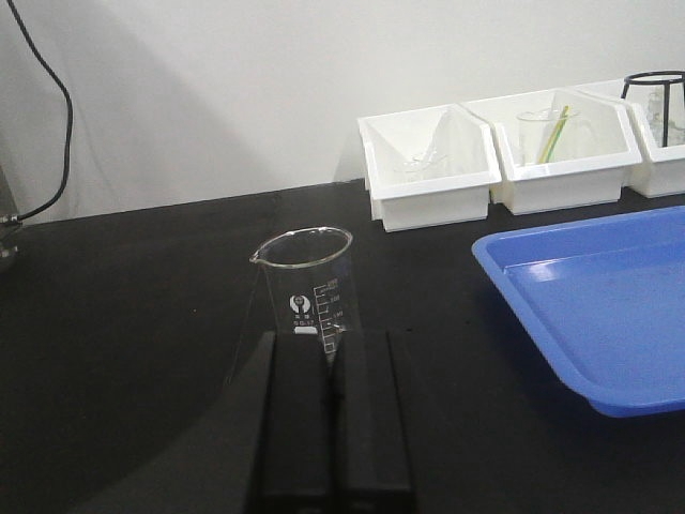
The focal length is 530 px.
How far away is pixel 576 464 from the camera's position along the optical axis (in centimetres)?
31.2

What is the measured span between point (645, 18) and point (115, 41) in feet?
2.729

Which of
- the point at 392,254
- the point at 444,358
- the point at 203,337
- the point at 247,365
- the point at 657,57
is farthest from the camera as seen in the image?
the point at 657,57

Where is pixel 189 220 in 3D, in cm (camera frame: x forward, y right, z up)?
(84.6, -21.7, 3.2)

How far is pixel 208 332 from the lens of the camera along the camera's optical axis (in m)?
0.517

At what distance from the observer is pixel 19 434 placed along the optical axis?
41.8 cm

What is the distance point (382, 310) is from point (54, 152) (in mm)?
700

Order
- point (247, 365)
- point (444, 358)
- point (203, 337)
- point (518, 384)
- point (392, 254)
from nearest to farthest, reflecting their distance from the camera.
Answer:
1. point (247, 365)
2. point (518, 384)
3. point (444, 358)
4. point (203, 337)
5. point (392, 254)

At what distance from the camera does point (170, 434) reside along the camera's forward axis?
392mm

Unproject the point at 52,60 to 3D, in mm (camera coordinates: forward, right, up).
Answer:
(856, -439, 291)

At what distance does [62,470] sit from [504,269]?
0.416 m

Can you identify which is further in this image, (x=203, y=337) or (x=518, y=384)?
(x=203, y=337)

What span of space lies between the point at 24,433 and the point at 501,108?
72.8 centimetres

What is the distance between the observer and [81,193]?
94.3cm

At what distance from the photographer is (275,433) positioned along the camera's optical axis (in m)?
0.085

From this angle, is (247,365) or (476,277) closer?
(247,365)

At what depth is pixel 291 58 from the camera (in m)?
0.848

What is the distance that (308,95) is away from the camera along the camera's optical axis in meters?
0.871

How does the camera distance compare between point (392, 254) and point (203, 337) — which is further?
point (392, 254)

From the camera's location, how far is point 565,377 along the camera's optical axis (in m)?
0.330

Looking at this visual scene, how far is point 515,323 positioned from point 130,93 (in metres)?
0.717

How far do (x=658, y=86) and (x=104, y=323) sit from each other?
2.348 ft

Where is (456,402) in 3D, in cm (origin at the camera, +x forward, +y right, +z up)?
(37.4, 9.3, -11.5)
